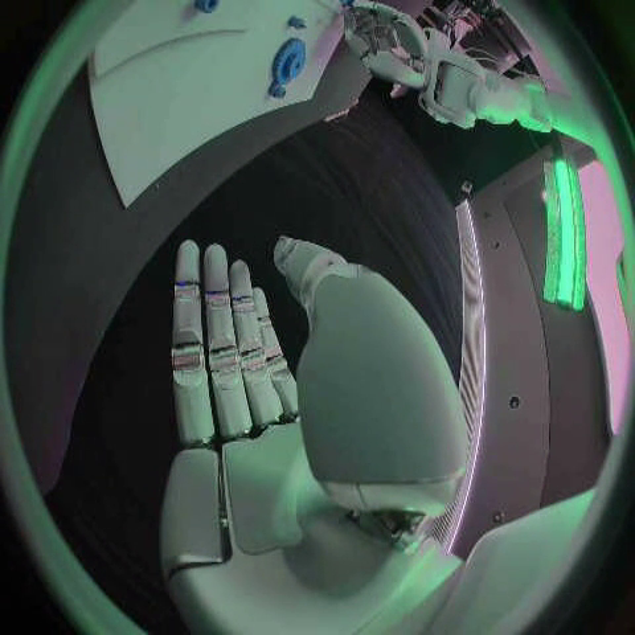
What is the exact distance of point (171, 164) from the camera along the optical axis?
13.0cm

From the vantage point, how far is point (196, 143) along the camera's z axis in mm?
143
